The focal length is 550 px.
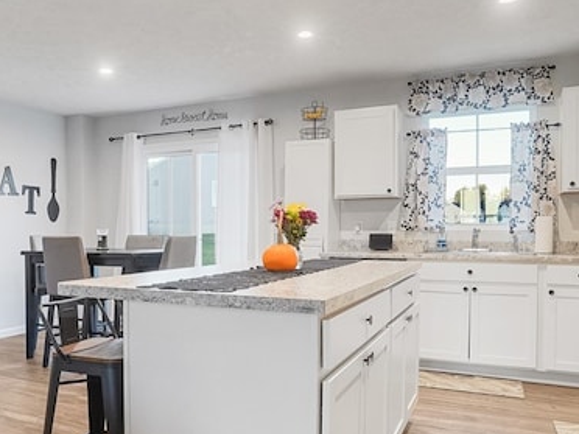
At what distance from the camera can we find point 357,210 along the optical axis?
209 inches

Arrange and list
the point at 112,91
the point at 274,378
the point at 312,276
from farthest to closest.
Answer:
1. the point at 112,91
2. the point at 312,276
3. the point at 274,378

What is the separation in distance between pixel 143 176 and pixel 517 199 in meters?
3.93

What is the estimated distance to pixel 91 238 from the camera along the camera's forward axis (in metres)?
6.60

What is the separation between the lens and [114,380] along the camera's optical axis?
1.83 meters

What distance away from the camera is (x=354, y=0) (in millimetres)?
3364

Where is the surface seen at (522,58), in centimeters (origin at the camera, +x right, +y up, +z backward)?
(182, 126, -467)

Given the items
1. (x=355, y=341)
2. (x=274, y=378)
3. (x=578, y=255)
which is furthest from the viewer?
(x=578, y=255)

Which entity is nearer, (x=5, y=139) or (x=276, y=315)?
(x=276, y=315)

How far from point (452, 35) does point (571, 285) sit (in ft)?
6.41

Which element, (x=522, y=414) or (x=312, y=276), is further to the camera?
(x=522, y=414)

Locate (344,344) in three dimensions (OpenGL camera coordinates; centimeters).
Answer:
(17, -41, -178)

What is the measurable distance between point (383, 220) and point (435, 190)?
0.51 meters

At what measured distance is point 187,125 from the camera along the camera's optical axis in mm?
6133

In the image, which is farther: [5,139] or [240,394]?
[5,139]

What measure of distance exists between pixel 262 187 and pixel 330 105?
1055 mm

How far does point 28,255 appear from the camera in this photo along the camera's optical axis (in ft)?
15.0

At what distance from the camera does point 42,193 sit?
610cm

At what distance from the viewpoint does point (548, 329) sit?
420 cm

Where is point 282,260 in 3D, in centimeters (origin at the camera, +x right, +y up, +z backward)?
(-4, -19, -245)

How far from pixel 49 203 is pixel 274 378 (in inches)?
213

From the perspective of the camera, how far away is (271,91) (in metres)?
5.56

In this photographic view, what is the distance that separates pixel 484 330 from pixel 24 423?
129 inches
